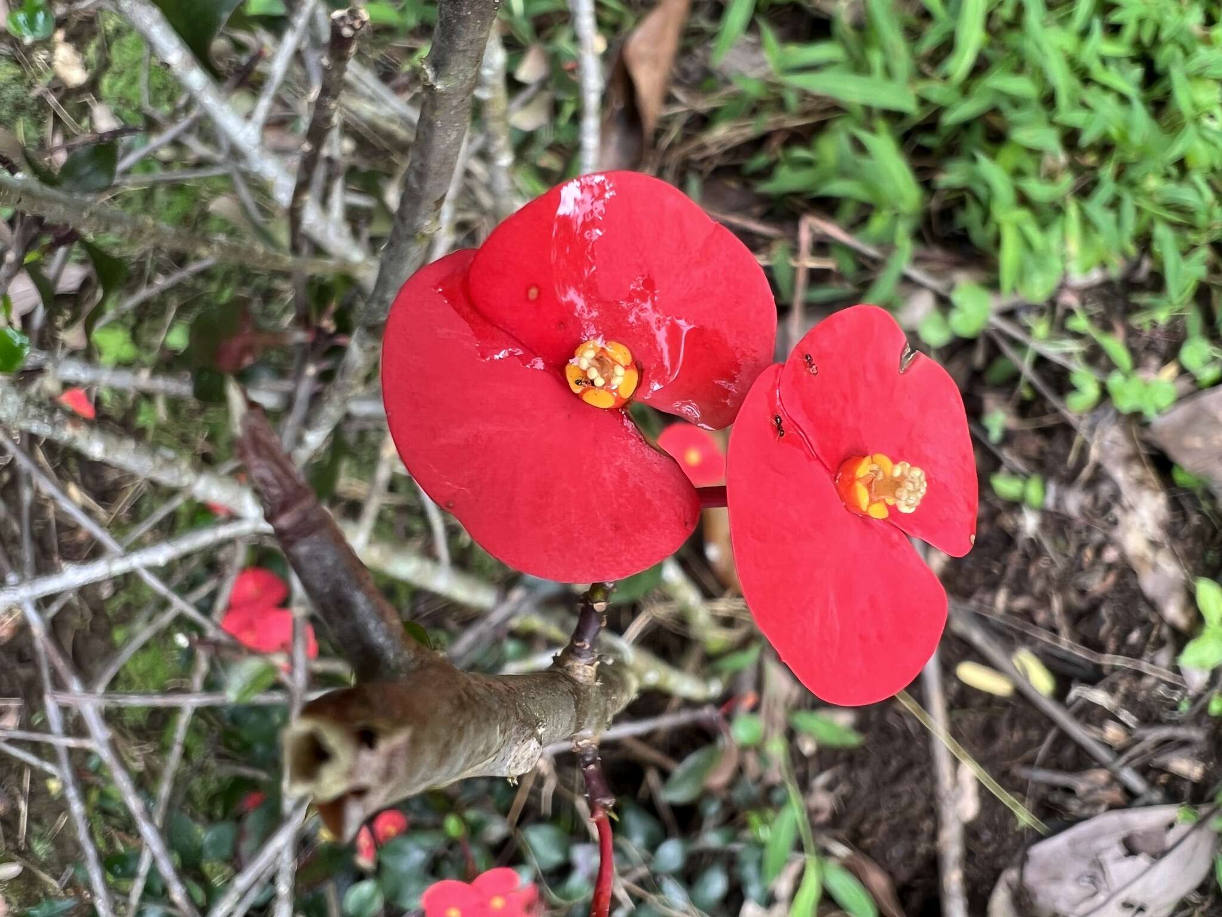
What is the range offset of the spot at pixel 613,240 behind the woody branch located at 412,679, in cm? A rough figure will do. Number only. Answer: 2
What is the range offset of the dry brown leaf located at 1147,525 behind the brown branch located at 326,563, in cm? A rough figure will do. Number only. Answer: 12
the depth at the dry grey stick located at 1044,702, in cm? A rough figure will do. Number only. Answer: 20
